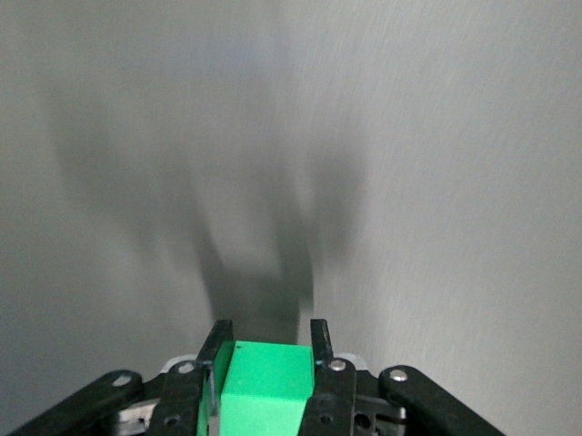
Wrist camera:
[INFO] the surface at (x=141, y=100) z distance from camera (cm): 15.4
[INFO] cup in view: False
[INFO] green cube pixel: (x=265, y=381)
